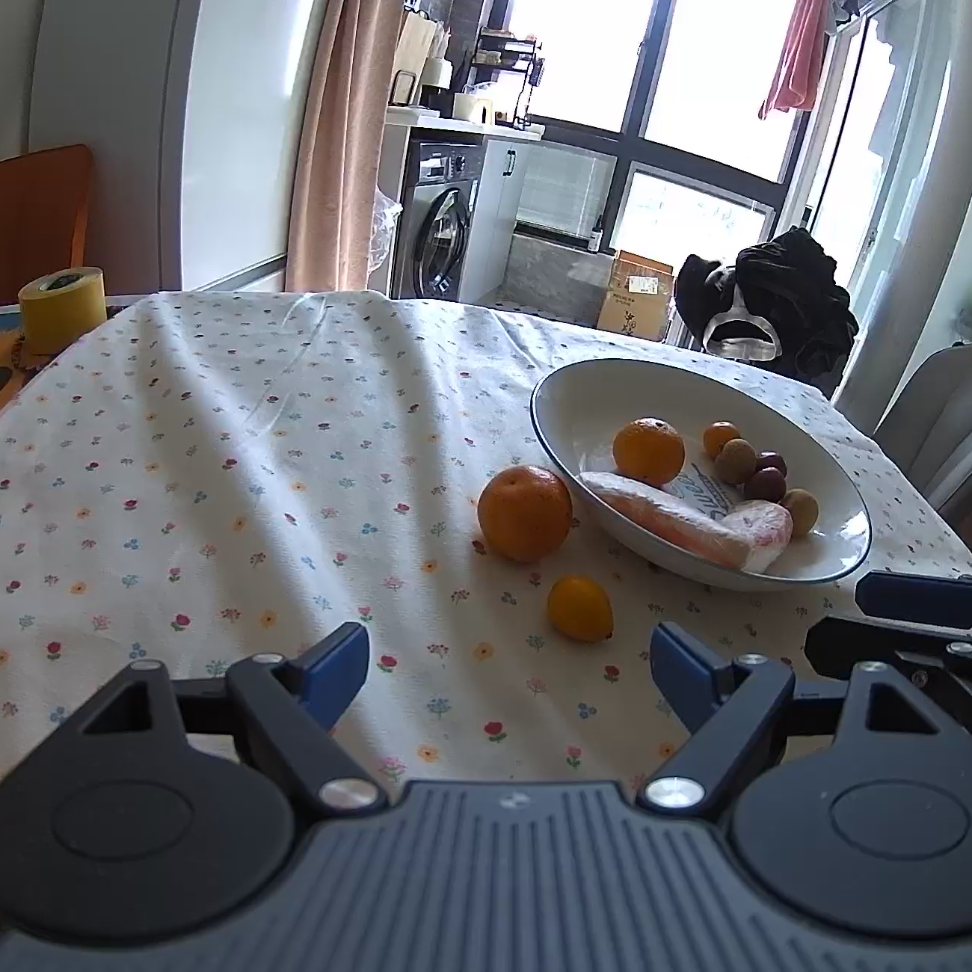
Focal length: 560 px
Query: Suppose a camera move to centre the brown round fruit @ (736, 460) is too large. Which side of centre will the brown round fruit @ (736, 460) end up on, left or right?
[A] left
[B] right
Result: A
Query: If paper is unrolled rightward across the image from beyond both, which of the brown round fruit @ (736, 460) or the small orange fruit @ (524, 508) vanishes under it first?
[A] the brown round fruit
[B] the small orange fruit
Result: B
